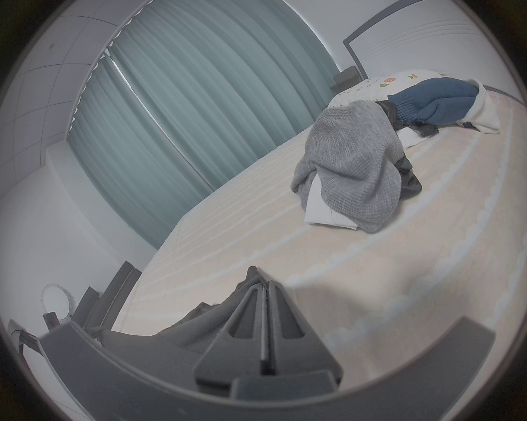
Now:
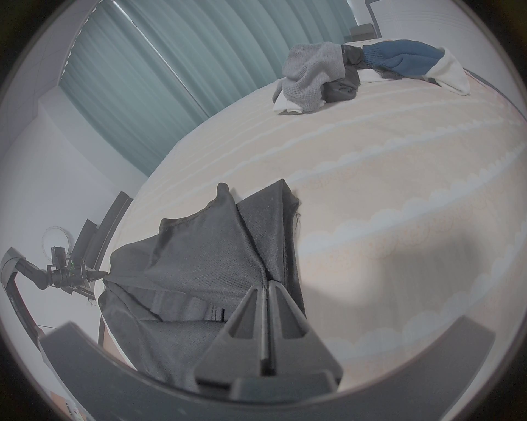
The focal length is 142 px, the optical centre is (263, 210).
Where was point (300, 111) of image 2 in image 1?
[354, 228]
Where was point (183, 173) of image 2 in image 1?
[186, 294]
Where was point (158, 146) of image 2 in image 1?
[163, 217]
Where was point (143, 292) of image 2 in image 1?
out of view
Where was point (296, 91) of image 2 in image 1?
[358, 208]
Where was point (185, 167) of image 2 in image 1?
[187, 280]
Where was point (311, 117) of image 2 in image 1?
[381, 247]
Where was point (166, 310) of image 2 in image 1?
out of view
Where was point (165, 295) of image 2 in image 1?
out of view
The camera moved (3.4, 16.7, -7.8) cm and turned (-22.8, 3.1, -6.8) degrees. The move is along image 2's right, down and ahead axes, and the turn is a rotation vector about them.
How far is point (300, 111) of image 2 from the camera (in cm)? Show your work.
Match in image 1: (354, 228)
Lens distortion: too large to triangulate
Depth ≈ 24.0 cm
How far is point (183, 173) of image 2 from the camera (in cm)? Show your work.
Match in image 1: (186, 294)
Lens distortion: too large to triangulate
Depth ≈ 39.2 cm
